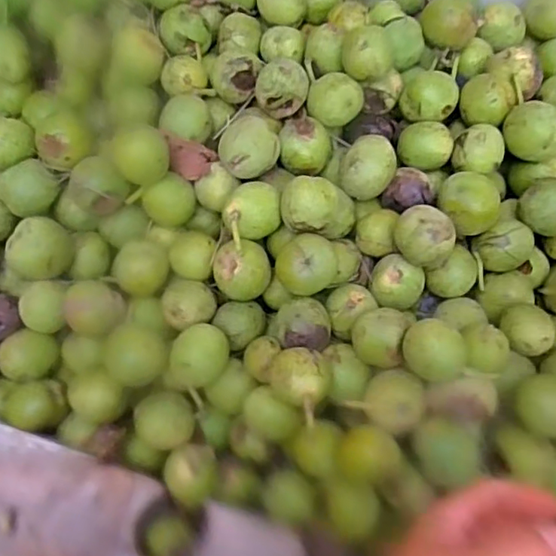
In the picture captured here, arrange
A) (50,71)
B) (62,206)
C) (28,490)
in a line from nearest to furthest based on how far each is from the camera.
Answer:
(28,490), (62,206), (50,71)

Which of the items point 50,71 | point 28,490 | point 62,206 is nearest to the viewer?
point 28,490

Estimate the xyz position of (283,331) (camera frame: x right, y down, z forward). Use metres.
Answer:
(0.004, 0.040, 0.425)

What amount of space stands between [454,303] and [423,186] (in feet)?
0.33

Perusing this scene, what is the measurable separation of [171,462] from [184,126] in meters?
0.27

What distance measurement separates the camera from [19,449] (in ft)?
1.40

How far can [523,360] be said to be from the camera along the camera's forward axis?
0.43 meters

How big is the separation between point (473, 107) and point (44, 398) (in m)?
0.42

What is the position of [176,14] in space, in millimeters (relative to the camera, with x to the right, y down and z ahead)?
(-86, -224, 479)

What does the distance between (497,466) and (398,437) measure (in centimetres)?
7.6

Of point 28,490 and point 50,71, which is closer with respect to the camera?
point 28,490

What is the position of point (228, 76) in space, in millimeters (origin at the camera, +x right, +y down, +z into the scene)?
(-42, -171, 477)

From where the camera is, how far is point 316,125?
1.530ft

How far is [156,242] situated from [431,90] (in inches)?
10.40

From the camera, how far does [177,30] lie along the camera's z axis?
0.48 metres

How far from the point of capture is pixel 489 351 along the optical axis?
1.336ft

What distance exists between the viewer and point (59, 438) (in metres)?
0.45

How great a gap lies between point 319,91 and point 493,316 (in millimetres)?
236

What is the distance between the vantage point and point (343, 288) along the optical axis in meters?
0.45

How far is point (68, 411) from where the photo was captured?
1.465 ft

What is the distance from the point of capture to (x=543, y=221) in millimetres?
445

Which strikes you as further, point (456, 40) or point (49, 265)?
point (456, 40)

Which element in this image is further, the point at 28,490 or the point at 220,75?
the point at 220,75
